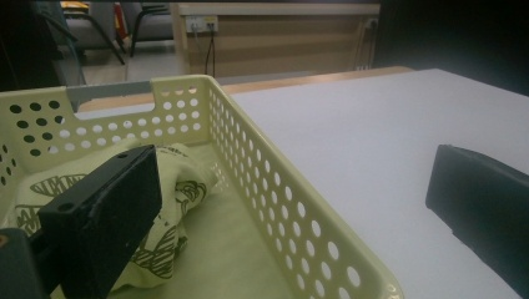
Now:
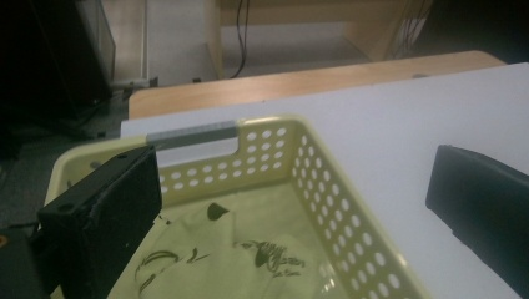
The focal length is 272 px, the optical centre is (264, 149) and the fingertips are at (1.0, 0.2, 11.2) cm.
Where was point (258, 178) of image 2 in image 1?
[181, 140]
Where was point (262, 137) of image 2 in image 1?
[176, 94]
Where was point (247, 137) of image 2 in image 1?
[161, 93]
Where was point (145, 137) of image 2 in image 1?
[65, 88]
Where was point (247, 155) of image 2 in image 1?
[165, 112]
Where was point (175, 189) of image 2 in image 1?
[98, 145]
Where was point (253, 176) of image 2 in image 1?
[175, 137]
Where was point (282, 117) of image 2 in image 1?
[191, 75]
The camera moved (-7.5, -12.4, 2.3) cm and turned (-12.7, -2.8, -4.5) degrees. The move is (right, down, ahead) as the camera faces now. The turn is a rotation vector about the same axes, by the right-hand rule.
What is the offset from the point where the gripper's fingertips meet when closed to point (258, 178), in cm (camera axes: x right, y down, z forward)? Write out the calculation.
Same point in image 1: (181, 140)
Lens distortion: small
Without the rotation = (181, 140) rotated by (12.7, 2.8, 4.5) degrees = (196, 73)
Disparity in y = 73 - 178 = -105 px
Pixels from centre = 73 - 149 = -76 px
Depth = (focal length · move down - pixels from centre · move ahead) / disparity = (272 · (-12.4) - (-76) · 2.3) / (-105) = (-3372.8 - (-174.8)) / (-105) = -3198 / (-105) = 30.5 cm
Right of the camera = (x - centre x) · depth / focal length = (258 - 264) · 30.5 / 272 = -0.7 cm
Down from the camera = (y - centre y) · depth / focal length = (178 - 149) · 30.5 / 272 = 3.3 cm
Offset = (right, down, depth) - fingertips = (-0.7, 3.3, 30.5) - (1.0, 0.2, 11.2) = (-1.7, 3.1, 19.3) cm
Would the fingertips close on that exact spot? no
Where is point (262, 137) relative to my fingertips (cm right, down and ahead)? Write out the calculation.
Same point in image 1: (176, 94)
Lens distortion: small
Without the rotation = (176, 94) rotated by (12.7, 2.8, 4.5) degrees = (192, 22)
Disparity in y = 22 - 137 = -115 px
Pixels from centre = 22 - 149 = -127 px
Depth = (focal length · move down - pixels from centre · move ahead) / disparity = (272 · (-12.4) - (-127) · 2.3) / (-115) = (-3372.8 - (-292.1)) / (-115) = -3080.7 / (-115) = 26.8 cm
Right of the camera = (x - centre x) · depth / focal length = (262 - 264) · 26.8 / 272 = -0.2 cm
Down from the camera = (y - centre y) · depth / focal length = (137 - 149) · 26.8 / 272 = -1.2 cm
Offset = (right, down, depth) - fingertips = (-0.2, -1.2, 26.8) - (1.0, 0.2, 11.2) = (-1.2, -1.4, 15.6) cm
Would the fingertips close on that exact spot? no
